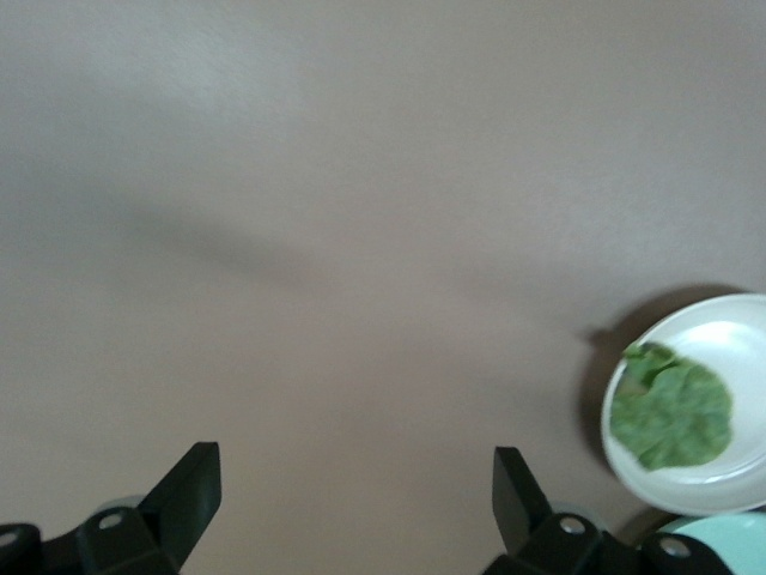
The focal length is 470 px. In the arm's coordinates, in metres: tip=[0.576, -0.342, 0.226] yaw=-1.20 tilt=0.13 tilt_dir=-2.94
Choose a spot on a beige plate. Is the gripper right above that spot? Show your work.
Beige plate: at (730, 337)
Spot straight below the gripper: (380, 307)
Offset right in the image ~ 0.291 m
Offset up in the image ~ -0.027 m
Image right, in the arm's axes = (cos(yaw), sin(yaw)) = (cos(-1.20), sin(-1.20)) = (0.362, -0.932)
Image up, in the arm's axes = (-sin(yaw), cos(yaw)) = (0.932, 0.362)
Move = offset right * image right + offset up * image up = 0.291 * (0.362, -0.932) + (-0.027) * (0.932, 0.362) = (0.080, -0.281) m
New position = tip + move = (0.576, -0.342) + (0.080, -0.281) = (0.656, -0.623) m
Length of the move = sqrt(0.080**2 + (-0.281)**2) = 0.292 m
Lined up (within 0.02 m)? 0.292 >= 0.02, so no
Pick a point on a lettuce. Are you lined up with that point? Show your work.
Lettuce: at (670, 413)
Spot straight below the gripper: (380, 307)
Offset right in the image ~ 0.238 m
Offset up in the image ~ -0.086 m
Image right, in the arm's axes = (cos(yaw), sin(yaw)) = (cos(-1.20), sin(-1.20)) = (0.362, -0.932)
Image up, in the arm's axes = (-sin(yaw), cos(yaw)) = (0.932, 0.362)
Move = offset right * image right + offset up * image up = 0.238 * (0.362, -0.932) + (-0.086) * (0.932, 0.362) = (0.006, -0.253) m
New position = tip + move = (0.576, -0.342) + (0.006, -0.253) = (0.582, -0.595) m
Length of the move = sqrt(0.006**2 + (-0.253)**2) = 0.253 m
Lined up (within 0.02 m)? 0.253 >= 0.02, so no
